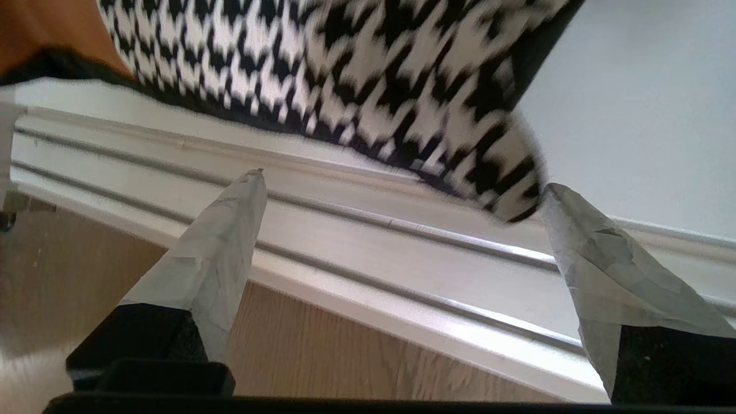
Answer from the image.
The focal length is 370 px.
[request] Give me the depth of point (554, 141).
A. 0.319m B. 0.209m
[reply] B
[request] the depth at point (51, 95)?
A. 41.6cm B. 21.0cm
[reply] A
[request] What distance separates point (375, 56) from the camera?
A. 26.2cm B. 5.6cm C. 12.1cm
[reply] C
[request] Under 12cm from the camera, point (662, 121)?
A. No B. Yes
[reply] A
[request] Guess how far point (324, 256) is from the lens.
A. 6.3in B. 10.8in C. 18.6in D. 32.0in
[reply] B
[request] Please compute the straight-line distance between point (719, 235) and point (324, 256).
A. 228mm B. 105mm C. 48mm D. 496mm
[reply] A
